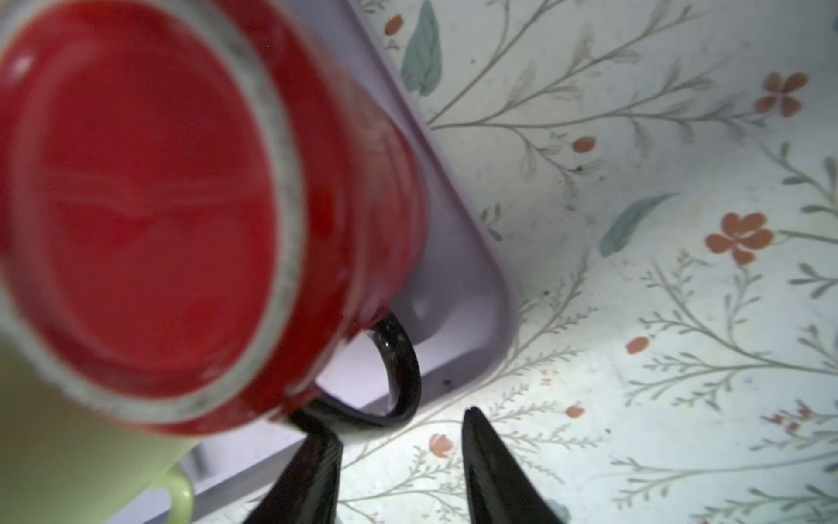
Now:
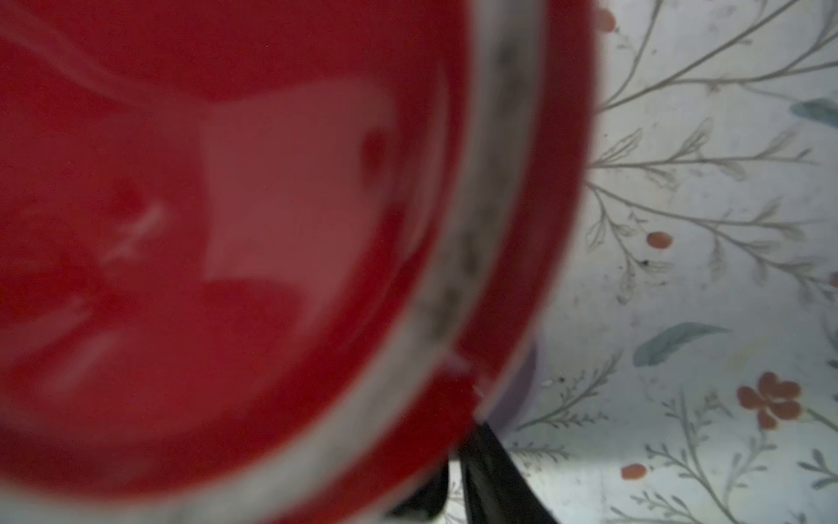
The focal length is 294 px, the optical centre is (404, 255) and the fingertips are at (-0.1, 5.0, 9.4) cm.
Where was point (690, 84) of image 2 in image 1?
[560, 3]
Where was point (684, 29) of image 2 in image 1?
out of view
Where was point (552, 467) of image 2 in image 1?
[565, 366]
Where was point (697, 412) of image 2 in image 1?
[674, 274]
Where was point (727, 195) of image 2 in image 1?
[629, 80]
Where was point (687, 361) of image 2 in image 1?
[648, 234]
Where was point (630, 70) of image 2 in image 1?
[504, 18]
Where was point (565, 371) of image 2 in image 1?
[546, 284]
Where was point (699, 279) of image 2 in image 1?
[632, 161]
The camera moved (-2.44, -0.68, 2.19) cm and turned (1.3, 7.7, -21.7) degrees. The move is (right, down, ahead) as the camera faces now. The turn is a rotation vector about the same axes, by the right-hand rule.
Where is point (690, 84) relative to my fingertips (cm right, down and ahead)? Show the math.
Match in image 1: (560, 3)
Lens distortion: small
With the camera's turn undone = (560, 3) rotated by (-1.3, -7.7, 21.7) degrees = (583, 94)
Shift in x = 583 - 690 = -107 px
Pixels from centre = 583 - 404 = 179 px
Depth = (focal length * move right - pixels from centre * move ahead) / shift = (294 * (-2.44) - 179 * 2.19) / (-107) = (-717.36 - 392.01) / (-107) = -1109.37 / (-107) = 10.4 cm
Right of the camera ≈ 10.2 cm
Down from the camera ≈ -5.7 cm
Offset = (right, down, depth) - fingertips = (10.2, -5.7, 10.4) - (-0.1, 5.0, 9.4) = (10.3, -10.7, 1.0) cm
Between the fingers? no
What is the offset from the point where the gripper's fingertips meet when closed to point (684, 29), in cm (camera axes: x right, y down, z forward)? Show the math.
Match in image 1: out of view, so can't triangulate
Estimated depth ≈ 9.6 cm
Right of the camera ≈ 9.2 cm
Down from the camera ≈ -6.9 cm
Offset = (right, down, depth) - fingertips = (9.2, -6.9, 9.6) - (-0.1, 5.0, 9.4) = (9.3, -11.9, 0.2) cm
Between the fingers? no
